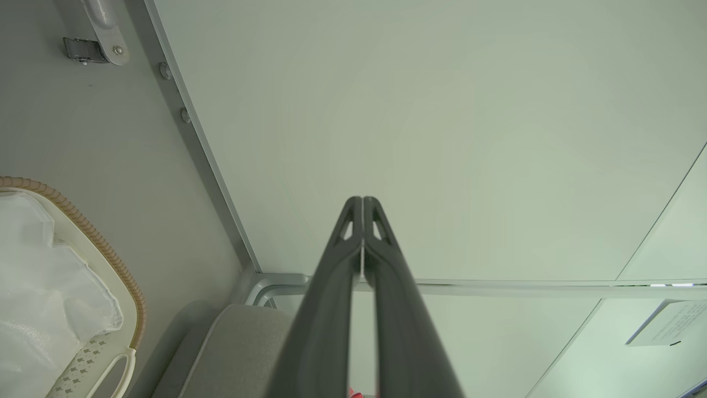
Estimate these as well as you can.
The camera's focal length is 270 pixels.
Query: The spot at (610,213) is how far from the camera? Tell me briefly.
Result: Close to 62.4 centimeters.
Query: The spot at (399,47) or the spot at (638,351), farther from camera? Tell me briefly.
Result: The spot at (638,351).
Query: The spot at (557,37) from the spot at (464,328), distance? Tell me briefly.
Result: My estimate is 91.7 centimeters.
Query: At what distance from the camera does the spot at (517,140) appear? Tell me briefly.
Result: I'd say 55.3 centimeters.
